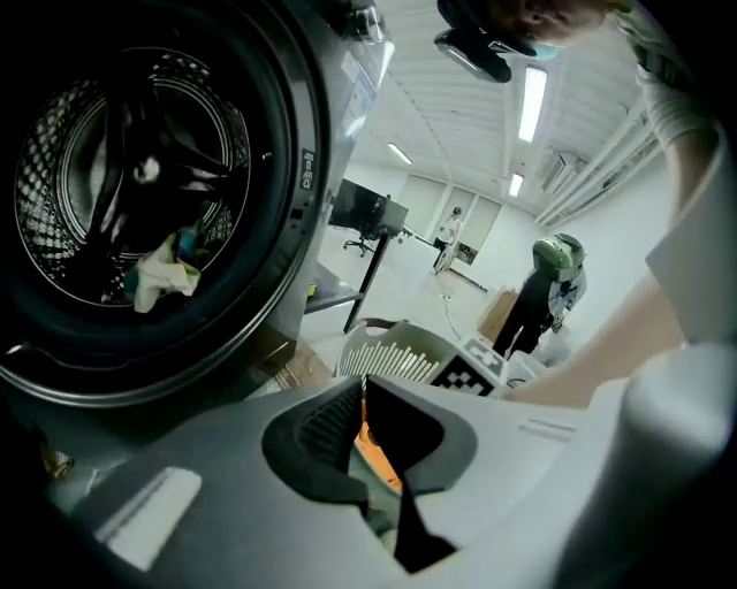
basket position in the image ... <403, 352>
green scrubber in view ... no
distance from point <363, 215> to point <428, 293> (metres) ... 2.13
